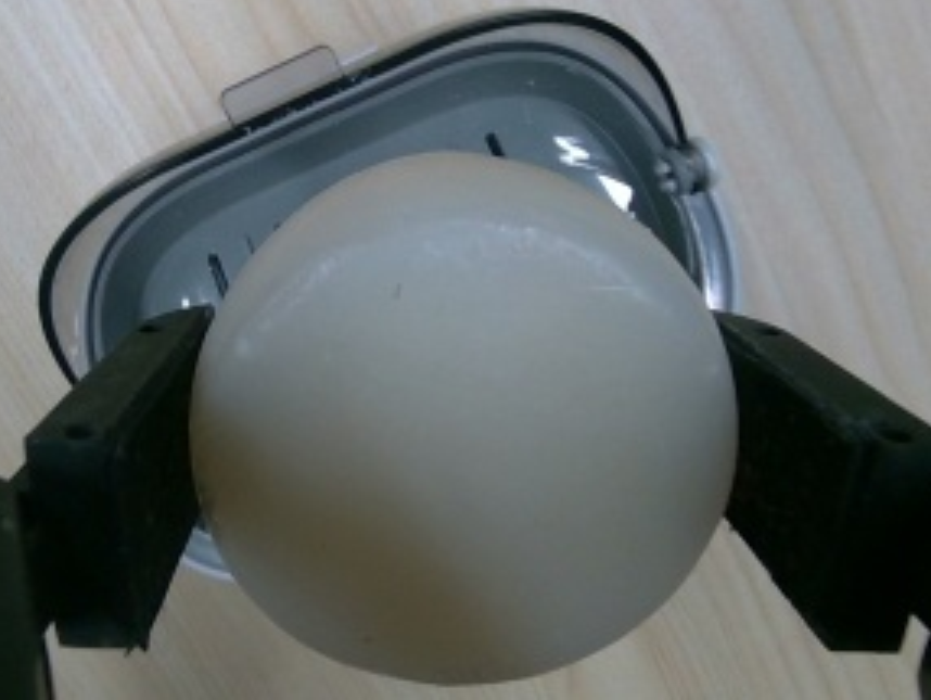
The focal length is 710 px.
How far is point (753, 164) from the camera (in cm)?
17.8
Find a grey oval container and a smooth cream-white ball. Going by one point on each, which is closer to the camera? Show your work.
Grey oval container: pixel (141, 245), depth ≈ 17.3 cm
Smooth cream-white ball: pixel (460, 408), depth ≈ 7.5 cm
Depths: 7.5 < 17.3
Answer: smooth cream-white ball
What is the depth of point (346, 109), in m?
0.166
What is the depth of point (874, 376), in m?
0.190
